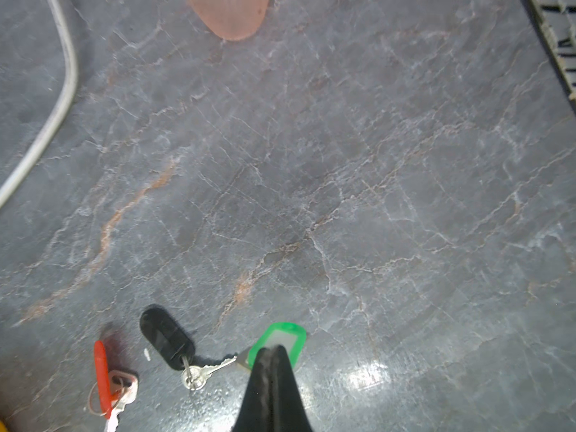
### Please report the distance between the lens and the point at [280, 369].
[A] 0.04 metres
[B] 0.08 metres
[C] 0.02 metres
B

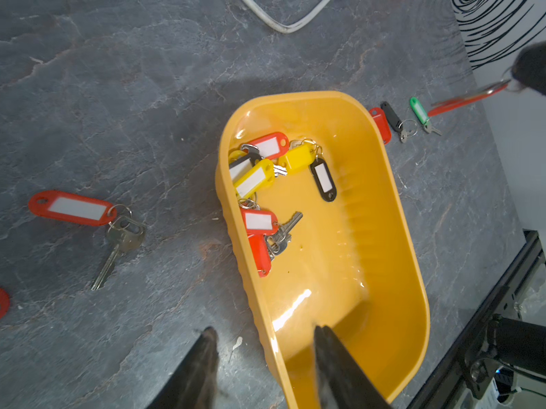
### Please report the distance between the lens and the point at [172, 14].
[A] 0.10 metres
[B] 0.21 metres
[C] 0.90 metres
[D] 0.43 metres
B

